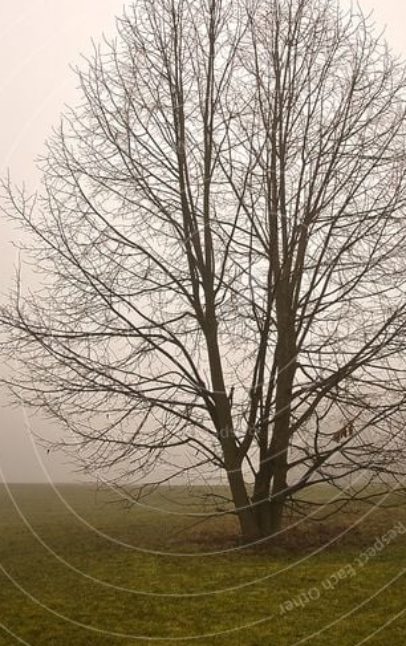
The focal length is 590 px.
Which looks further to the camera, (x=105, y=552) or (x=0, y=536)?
(x=0, y=536)

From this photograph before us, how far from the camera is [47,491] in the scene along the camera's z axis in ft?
86.9

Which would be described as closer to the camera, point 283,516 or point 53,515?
point 283,516

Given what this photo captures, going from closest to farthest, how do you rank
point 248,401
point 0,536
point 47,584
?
point 47,584
point 248,401
point 0,536

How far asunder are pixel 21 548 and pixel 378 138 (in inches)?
418

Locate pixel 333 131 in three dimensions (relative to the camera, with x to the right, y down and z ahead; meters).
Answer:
(2.60, -3.79, 11.51)

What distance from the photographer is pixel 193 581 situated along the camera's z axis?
28.8 ft

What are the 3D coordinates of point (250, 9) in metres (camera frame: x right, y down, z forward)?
(1.01, -6.54, 12.32)

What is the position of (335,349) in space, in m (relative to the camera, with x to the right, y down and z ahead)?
(2.51, 0.50, 10.90)

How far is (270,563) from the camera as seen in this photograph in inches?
372

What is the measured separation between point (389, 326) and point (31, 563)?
25.0 ft

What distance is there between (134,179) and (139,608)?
24.7 feet

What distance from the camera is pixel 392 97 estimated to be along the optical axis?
11.5 meters

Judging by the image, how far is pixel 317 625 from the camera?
7.01 m

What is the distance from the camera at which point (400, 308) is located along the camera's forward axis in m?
10.2

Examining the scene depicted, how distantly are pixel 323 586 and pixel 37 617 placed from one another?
3895 millimetres

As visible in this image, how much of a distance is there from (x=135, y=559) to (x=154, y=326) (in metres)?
4.16

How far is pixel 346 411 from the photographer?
10698 mm

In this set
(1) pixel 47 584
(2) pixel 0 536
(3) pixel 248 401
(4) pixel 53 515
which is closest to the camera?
(1) pixel 47 584

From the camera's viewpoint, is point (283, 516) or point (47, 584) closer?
point (47, 584)

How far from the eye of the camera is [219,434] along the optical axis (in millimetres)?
10980

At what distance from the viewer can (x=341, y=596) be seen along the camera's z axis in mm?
7796

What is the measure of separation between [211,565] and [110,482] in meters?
2.34
